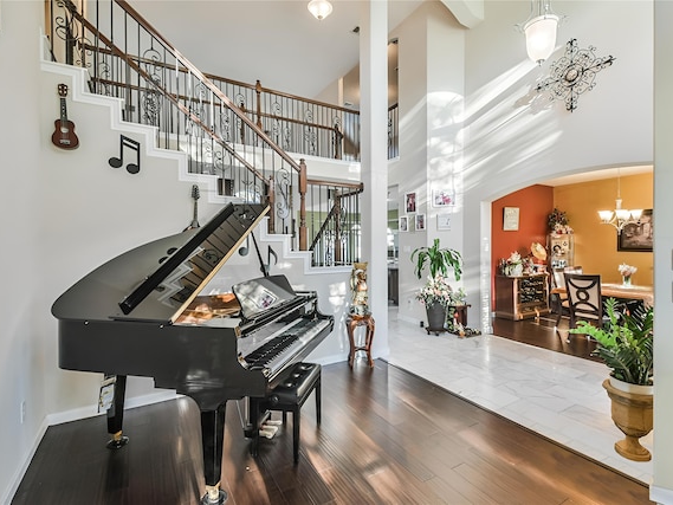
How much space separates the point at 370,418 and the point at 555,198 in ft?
23.0

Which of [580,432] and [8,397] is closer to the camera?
[8,397]

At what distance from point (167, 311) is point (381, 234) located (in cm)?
276

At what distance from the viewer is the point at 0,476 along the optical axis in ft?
5.98

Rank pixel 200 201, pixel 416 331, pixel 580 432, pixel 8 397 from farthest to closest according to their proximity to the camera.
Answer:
1. pixel 416 331
2. pixel 200 201
3. pixel 580 432
4. pixel 8 397

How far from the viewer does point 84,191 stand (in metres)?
2.75

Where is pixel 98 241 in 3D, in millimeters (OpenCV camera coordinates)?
(-1912, -85, 2812)

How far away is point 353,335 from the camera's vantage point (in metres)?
3.83

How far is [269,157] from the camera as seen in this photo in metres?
5.76

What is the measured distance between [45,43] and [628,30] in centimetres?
562

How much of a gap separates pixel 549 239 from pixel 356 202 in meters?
4.70

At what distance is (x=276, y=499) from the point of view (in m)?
1.87

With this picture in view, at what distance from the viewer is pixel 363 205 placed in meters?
4.14

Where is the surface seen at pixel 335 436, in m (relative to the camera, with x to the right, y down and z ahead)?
(-0.01, 1.32, 2.45)

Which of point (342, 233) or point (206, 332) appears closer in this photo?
point (206, 332)

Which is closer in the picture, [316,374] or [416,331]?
[316,374]

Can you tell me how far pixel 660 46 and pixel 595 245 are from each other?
6335mm

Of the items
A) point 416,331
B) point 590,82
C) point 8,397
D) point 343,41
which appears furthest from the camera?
point 343,41

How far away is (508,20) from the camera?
4.88 metres

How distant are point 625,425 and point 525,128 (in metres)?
3.88

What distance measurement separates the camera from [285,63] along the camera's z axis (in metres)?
7.60

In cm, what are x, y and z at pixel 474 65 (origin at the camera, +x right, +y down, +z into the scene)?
(221, -298, 539)

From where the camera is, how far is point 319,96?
31.0ft
